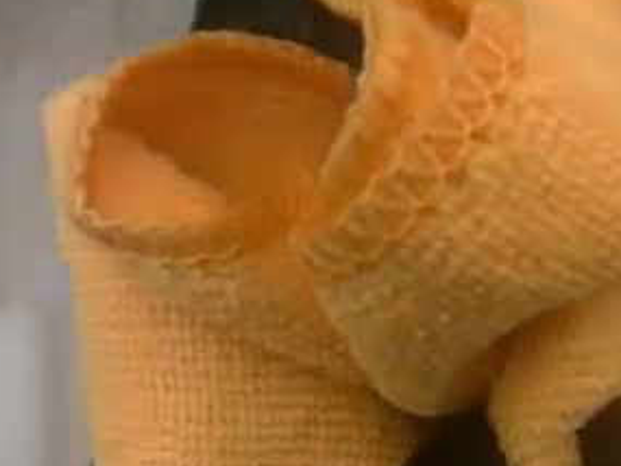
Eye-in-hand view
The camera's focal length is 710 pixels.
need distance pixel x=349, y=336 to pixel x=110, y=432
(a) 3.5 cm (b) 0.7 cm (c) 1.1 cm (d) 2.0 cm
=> a
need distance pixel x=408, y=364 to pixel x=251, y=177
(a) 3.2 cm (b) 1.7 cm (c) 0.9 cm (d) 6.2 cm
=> a
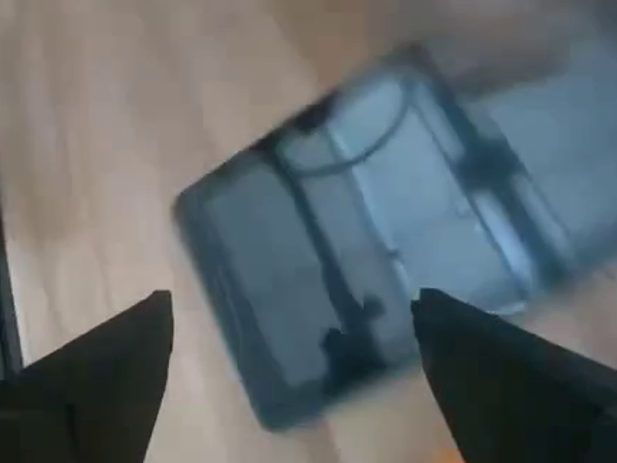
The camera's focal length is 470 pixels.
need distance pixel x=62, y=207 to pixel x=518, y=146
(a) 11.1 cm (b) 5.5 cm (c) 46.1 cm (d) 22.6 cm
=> d
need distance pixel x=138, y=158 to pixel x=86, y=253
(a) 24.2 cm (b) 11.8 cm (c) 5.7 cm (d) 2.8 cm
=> c
